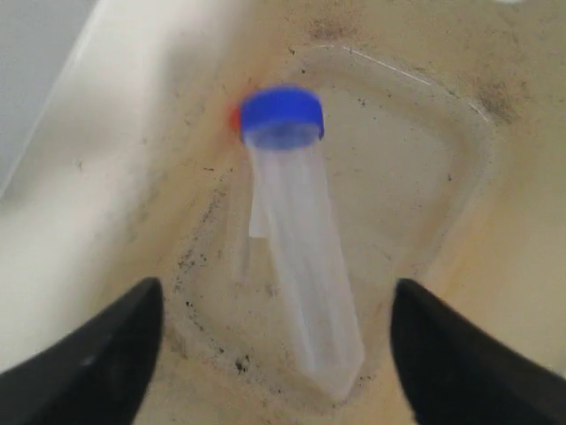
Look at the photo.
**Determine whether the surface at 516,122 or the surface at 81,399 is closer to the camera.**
That would be the surface at 81,399.

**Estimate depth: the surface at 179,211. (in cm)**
Roughly 28.5 centimeters.

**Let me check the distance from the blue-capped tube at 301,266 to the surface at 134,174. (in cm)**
Just about 11.3 centimeters.

